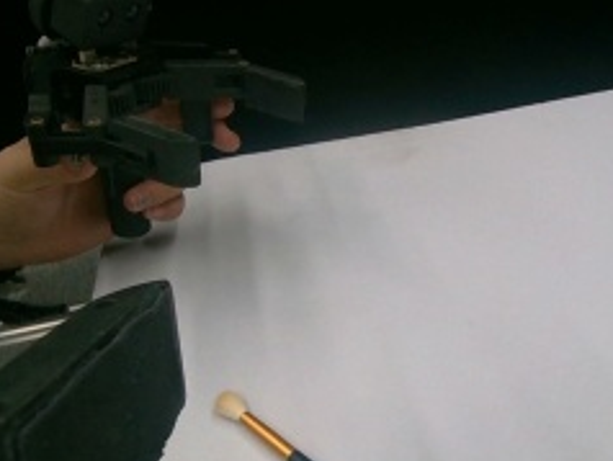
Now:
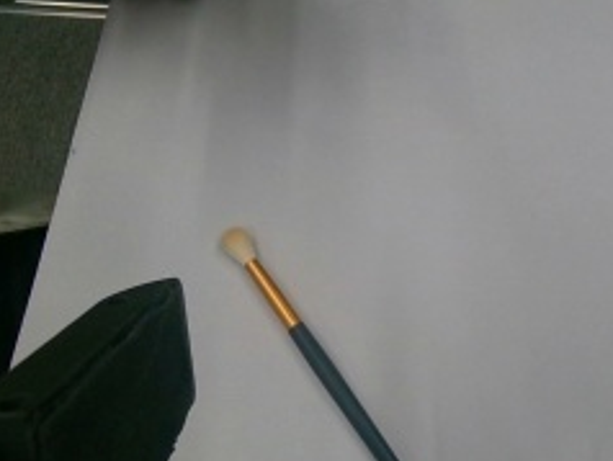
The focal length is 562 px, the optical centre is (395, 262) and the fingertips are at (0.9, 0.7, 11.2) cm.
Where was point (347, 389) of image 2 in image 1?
out of view
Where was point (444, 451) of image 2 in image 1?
out of view
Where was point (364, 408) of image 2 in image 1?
out of view
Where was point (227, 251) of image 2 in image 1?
[221, 411]
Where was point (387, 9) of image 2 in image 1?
[319, 216]
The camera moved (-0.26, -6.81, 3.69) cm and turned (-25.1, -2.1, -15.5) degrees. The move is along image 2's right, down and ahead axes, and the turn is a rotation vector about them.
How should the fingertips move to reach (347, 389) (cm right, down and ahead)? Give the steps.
Match in image 1: out of view, so can't triangulate
Depth by eye: about 21.9 cm
Right of the camera = (x - centre x) * depth / focal length = (347 - 395) * 21.9 / 562 = -1.9 cm
Down from the camera = (y - centre y) * depth / focal length = (389 - 262) * 21.9 / 562 = 4.9 cm
Offset = (right, down, depth) - fingertips = (-1.9, 4.9, 21.9) - (0.9, 0.7, 11.2) = (-2.8, 4.2, 10.7) cm
Is that point where the fingertips would close? no
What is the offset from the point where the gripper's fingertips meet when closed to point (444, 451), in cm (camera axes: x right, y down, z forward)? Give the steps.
Match in image 1: out of view, so can't triangulate
Depth by eye: about 21.8 cm
Right of the camera = (x - centre x) * depth / focal length = (444 - 395) * 21.8 / 562 = 1.9 cm
Down from the camera = (y - centre y) * depth / focal length = (451 - 262) * 21.8 / 562 = 7.3 cm
Offset = (right, down, depth) - fingertips = (1.9, 7.3, 21.8) - (0.9, 0.7, 11.2) = (1.0, 6.6, 10.6) cm
Is that point where the fingertips would close? no
